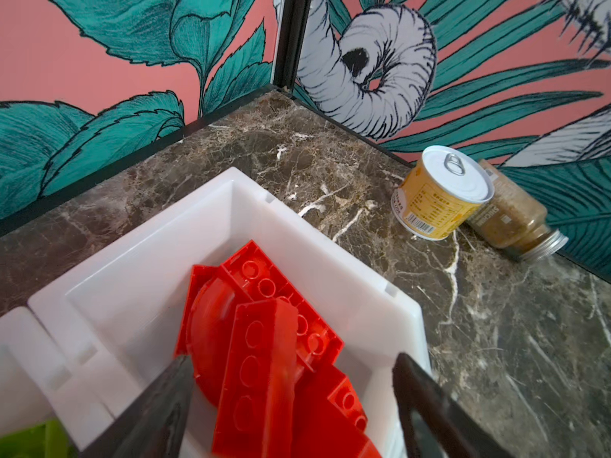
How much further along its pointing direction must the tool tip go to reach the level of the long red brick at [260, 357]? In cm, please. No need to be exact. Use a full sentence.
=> The forward offset of the long red brick at [260, 357] from the gripper's fingertips along the approach axis is 2 centimetres.
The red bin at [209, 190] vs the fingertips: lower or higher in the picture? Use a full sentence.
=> The red bin at [209, 190] is higher in the picture.
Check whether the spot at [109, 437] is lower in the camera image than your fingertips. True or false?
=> True.
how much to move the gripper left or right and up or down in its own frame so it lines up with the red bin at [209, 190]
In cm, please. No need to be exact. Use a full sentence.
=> To line the gripper up with the red bin at [209, 190] in its own frame, it should move 5 centimetres left and 3 centimetres up.
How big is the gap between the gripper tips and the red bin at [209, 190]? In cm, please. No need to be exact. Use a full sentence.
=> The distance separating the red bin at [209, 190] from the fingertips is 10 centimetres.
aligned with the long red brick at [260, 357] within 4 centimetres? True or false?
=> True
